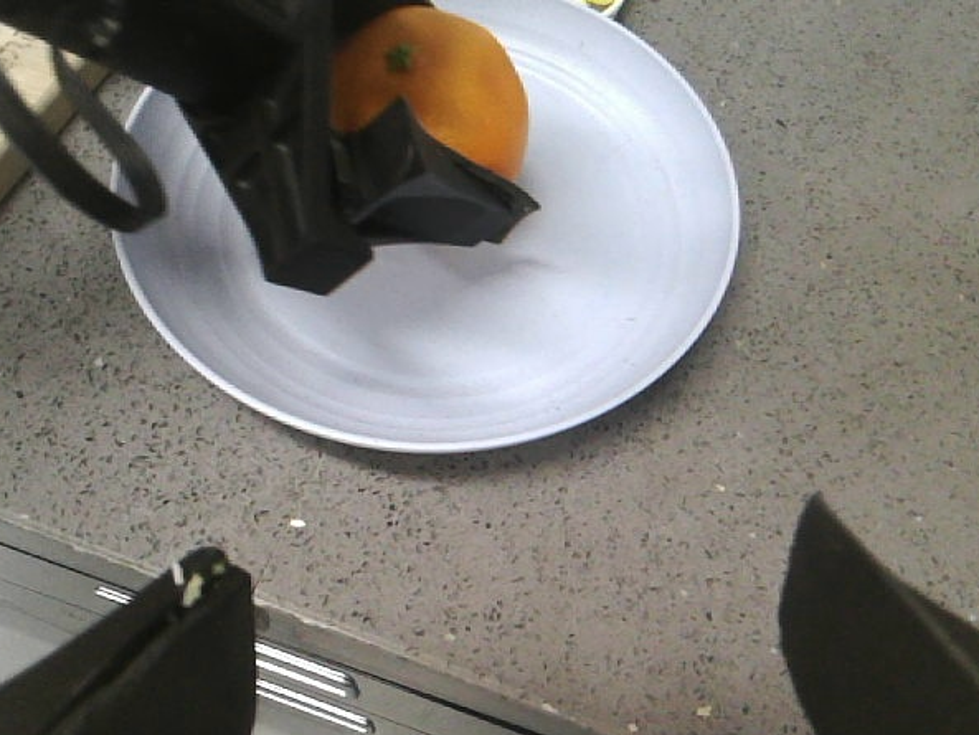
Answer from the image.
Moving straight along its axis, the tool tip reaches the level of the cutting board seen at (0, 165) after 0.220 metres.
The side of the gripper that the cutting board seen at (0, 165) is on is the left.
